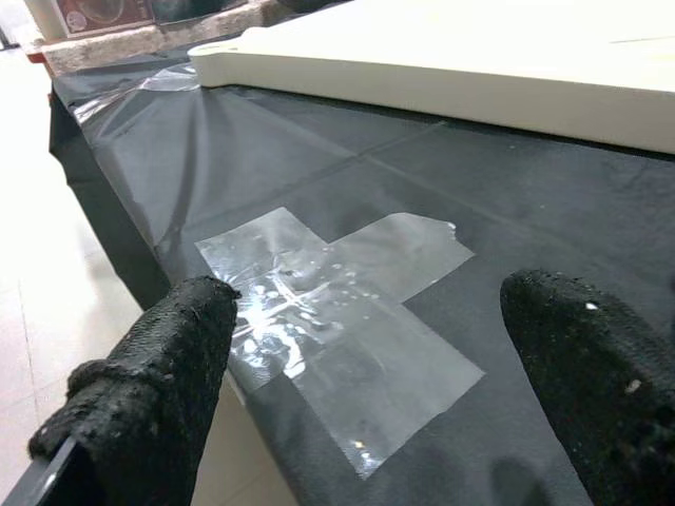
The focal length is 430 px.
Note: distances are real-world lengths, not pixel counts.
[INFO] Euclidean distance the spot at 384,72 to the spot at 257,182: 150 mm.
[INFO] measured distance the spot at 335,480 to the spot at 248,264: 118 mm.
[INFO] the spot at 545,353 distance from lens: 83 mm.
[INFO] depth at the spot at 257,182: 284 mm.
